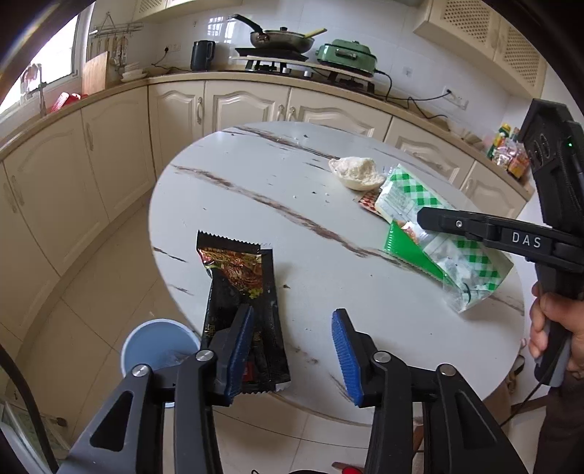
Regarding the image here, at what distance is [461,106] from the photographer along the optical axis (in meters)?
0.93

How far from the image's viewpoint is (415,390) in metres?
0.07

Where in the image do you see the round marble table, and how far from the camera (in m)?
(256,175), 0.285 m

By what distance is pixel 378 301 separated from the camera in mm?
184

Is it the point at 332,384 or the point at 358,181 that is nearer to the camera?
the point at 332,384

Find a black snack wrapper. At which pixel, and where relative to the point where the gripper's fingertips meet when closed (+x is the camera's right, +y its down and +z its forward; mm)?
[240, 292], offset (-34, -13, 19)

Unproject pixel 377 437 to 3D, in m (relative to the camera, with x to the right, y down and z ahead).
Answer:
(0.023, 0.049, 0.046)

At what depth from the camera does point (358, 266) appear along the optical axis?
20.7cm

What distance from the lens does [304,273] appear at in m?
0.19

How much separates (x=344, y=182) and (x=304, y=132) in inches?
9.23

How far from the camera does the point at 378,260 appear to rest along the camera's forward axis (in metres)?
0.22

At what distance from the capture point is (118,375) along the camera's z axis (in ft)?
2.06

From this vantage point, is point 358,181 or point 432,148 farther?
point 432,148

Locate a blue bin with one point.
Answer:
(153, 342)

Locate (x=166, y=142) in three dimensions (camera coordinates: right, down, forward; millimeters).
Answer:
(-729, -668, 1080)

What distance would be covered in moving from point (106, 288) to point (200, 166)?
1.01 meters

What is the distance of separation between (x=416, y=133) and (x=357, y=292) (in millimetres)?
870

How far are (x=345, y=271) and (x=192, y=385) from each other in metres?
0.16

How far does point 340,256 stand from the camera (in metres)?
0.21

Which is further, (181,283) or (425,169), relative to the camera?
(425,169)
